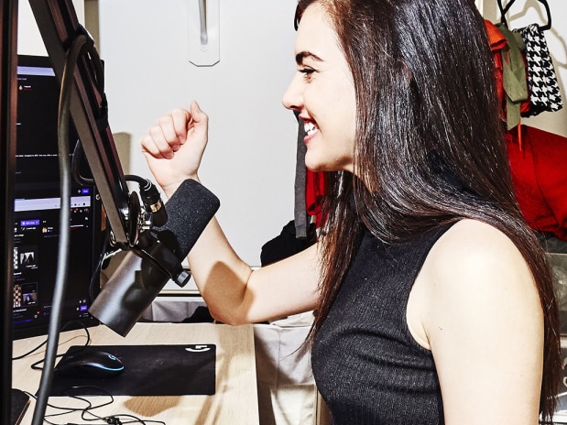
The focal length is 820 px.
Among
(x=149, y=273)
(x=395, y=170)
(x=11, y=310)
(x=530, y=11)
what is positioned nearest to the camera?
(x=11, y=310)

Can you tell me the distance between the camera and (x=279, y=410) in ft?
6.99

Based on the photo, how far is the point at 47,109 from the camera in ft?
5.22

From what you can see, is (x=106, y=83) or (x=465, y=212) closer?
(x=465, y=212)

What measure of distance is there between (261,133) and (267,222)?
11.1 inches

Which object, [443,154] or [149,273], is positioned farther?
[443,154]

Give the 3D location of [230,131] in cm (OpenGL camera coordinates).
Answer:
(-17, 25, -260)

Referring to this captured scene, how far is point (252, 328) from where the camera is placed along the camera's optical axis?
1.84 metres

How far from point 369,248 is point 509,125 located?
124 centimetres

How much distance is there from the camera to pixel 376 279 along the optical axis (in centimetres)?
105

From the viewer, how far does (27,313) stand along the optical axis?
5.00 feet

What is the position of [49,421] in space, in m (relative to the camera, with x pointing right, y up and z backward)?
(-0.35, -0.31, -1.17)

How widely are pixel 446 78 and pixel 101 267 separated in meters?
0.51

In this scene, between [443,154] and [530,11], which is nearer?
[443,154]

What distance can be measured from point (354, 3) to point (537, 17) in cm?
170

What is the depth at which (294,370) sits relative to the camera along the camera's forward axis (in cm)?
212

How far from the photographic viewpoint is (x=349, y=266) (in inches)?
47.3

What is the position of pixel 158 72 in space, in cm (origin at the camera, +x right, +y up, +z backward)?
(-40, 44, -259)

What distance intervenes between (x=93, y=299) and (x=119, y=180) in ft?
0.52

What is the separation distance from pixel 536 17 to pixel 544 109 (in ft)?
1.41

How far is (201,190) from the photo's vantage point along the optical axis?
41.9 inches

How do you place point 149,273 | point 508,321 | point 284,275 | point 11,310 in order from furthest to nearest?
point 284,275 > point 508,321 > point 149,273 > point 11,310

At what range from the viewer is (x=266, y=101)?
2606 mm
